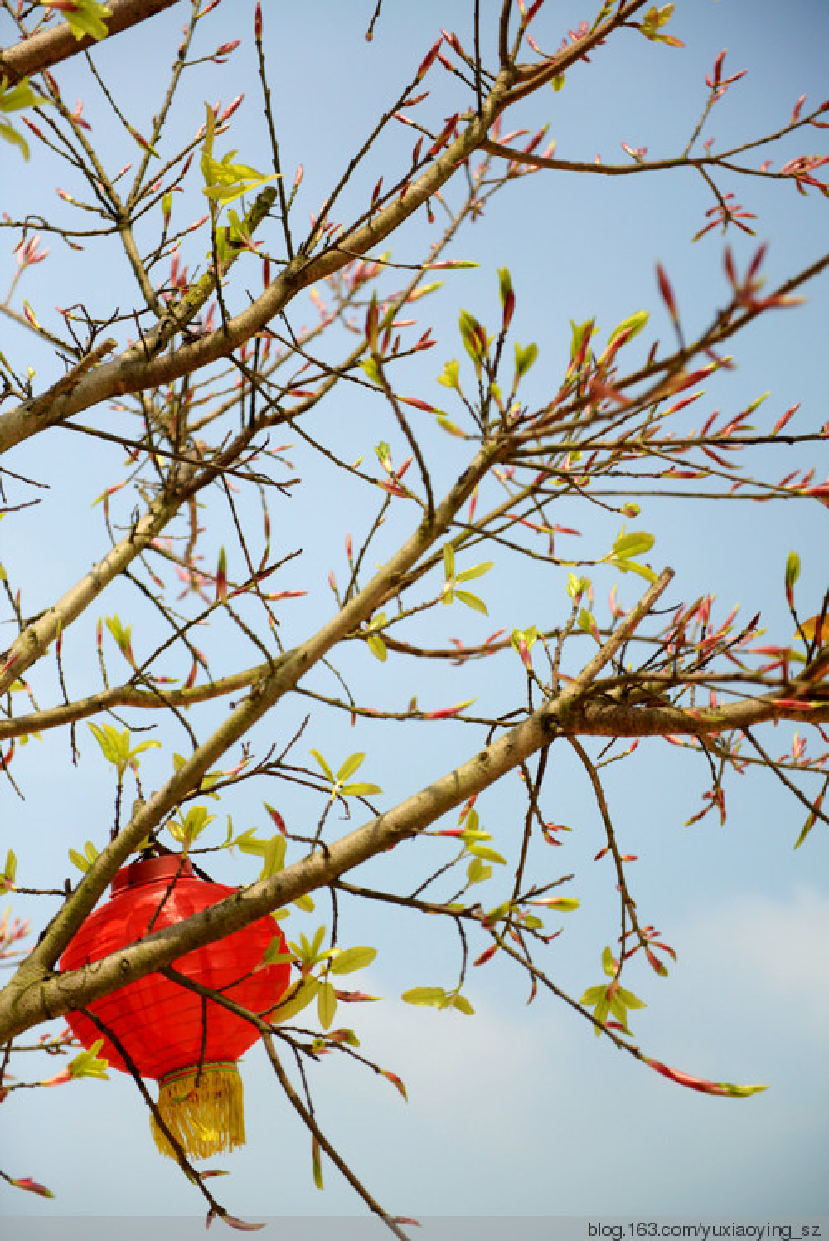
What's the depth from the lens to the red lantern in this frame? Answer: 1.88 m from the camera.
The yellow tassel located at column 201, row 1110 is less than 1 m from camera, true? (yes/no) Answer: No.
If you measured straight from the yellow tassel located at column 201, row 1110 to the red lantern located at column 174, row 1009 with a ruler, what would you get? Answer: That's roughly 0.16 m.
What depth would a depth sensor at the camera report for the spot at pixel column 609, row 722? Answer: Depth: 1.84 m.
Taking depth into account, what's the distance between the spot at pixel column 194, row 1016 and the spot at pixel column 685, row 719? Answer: That's roughly 0.70 m.
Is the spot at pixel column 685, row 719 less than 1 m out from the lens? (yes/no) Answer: No.
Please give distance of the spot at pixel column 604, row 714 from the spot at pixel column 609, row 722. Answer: Looks like 0.01 m.
